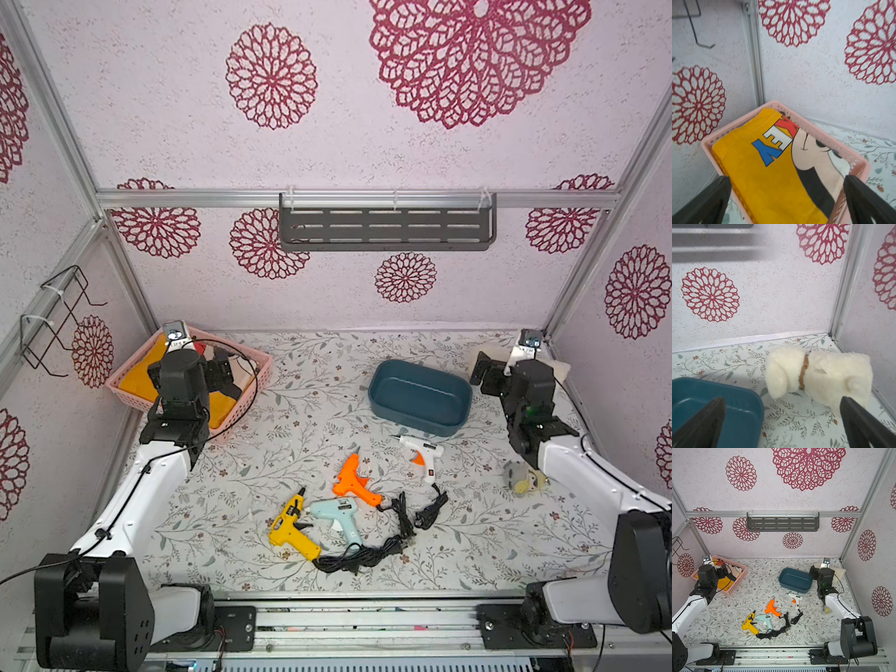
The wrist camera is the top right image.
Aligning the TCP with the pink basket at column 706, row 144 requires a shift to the left.
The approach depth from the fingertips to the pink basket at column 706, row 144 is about 186 mm.
